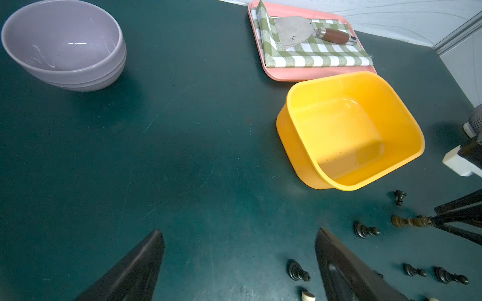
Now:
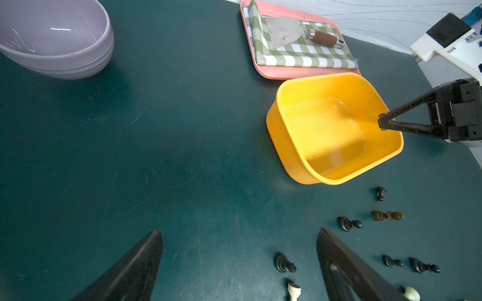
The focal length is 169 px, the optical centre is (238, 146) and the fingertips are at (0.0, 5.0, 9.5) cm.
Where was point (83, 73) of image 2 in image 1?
[99, 85]
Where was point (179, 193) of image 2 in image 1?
[190, 199]
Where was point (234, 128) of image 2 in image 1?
[244, 133]
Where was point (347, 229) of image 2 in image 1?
[364, 236]
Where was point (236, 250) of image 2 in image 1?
[248, 257]
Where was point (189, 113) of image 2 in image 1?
[199, 119]
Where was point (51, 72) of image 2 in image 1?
[70, 86]
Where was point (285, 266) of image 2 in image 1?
[298, 274]
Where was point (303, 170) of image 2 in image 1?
[315, 175]
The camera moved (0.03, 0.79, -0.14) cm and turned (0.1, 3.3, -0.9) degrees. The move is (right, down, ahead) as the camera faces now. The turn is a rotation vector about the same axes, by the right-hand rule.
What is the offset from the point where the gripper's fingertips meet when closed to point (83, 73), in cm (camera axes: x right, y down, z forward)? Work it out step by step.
Same point in image 1: (99, 85)
Lens distortion: small
With the camera's turn undone = (99, 85) rotated by (-0.1, -3.3, 0.9) degrees = (83, 80)
Disparity in y = 80 - 73 = 7 px, too small to triangulate
Estimated depth ≈ 20.8 cm
Right of the camera ≈ -19.2 cm
Down from the camera ≈ -8.5 cm
Offset = (right, down, depth) - fingertips = (-19.2, -8.5, 20.8) - (0.0, 5.0, 9.5) = (-19.2, -13.5, 11.3) cm
If I closed now, would that point be between the fingertips? no
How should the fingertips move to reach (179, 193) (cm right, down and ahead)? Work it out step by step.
Same point in image 1: (190, 199)
Lens distortion: small
With the camera's turn undone = (190, 199) rotated by (-0.1, -3.3, 0.9) degrees = (178, 199)
Disparity in y = 199 - 193 = 6 px, too small to triangulate
Estimated depth ≈ 22.0 cm
Right of the camera ≈ -7.7 cm
Down from the camera ≈ 5.7 cm
Offset = (right, down, depth) - fingertips = (-7.7, 5.7, 22.0) - (0.0, 5.0, 9.5) = (-7.7, 0.7, 12.5) cm
If I closed now, would that point be between the fingertips? no
